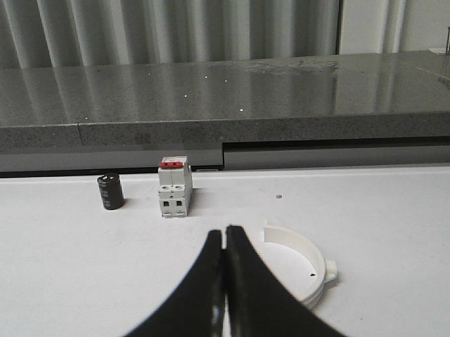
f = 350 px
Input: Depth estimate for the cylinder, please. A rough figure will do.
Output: 0.49 m.
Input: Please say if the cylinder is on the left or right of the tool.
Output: Left.
